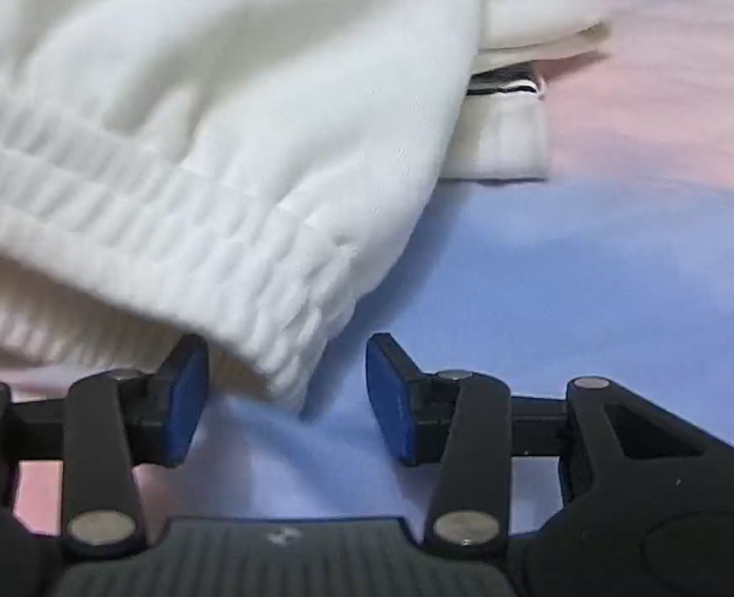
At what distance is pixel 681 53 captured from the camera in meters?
0.368

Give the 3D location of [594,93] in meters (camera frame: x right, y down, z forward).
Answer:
(0.133, -0.112, 0.327)

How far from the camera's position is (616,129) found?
29.8 centimetres

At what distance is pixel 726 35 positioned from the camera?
38.9 centimetres

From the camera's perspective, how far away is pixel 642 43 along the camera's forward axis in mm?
375

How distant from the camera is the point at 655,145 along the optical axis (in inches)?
11.35

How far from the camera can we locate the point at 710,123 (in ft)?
1.009

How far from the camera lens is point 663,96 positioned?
32.7 centimetres

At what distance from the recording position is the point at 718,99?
326 mm

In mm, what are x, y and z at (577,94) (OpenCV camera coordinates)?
(121, -110, 325)

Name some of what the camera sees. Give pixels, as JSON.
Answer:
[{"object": "white garment", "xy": [149, 48]}]
